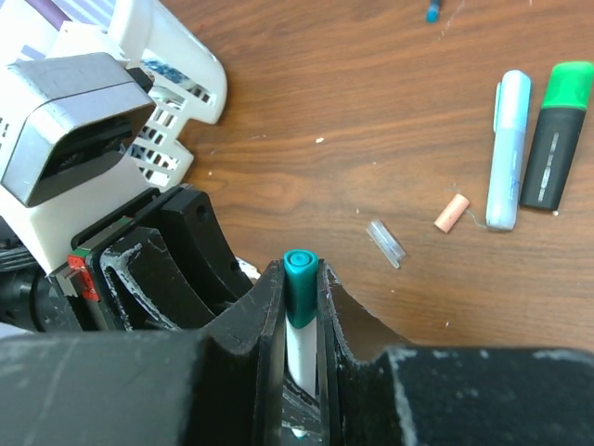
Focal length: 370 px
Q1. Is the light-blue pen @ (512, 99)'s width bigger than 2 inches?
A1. No

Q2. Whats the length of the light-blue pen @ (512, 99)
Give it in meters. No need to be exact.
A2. 0.12 meters

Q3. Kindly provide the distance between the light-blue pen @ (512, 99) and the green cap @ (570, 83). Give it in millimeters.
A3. 36 millimeters

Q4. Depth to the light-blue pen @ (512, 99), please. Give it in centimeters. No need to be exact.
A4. 27 centimeters

